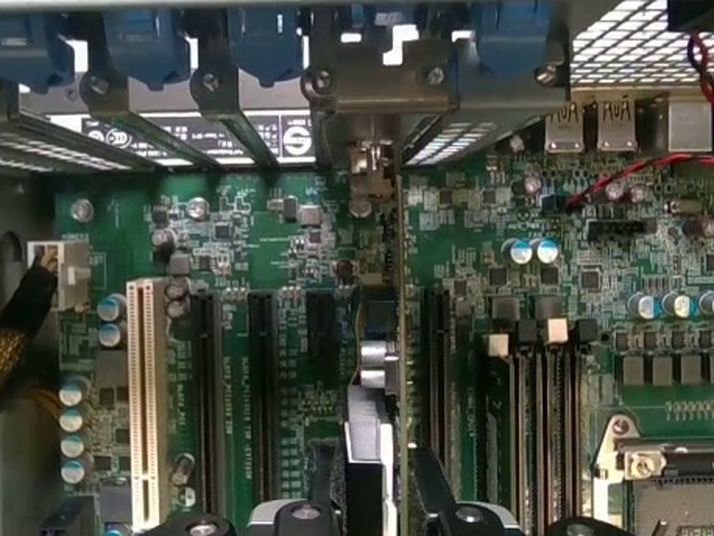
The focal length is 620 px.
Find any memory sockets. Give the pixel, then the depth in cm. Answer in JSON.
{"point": [513, 398], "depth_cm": 21.9}
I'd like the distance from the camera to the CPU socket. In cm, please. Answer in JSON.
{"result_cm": 23.2}
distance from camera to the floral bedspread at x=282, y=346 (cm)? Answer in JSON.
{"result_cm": null}
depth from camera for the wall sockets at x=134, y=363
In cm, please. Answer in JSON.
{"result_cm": null}
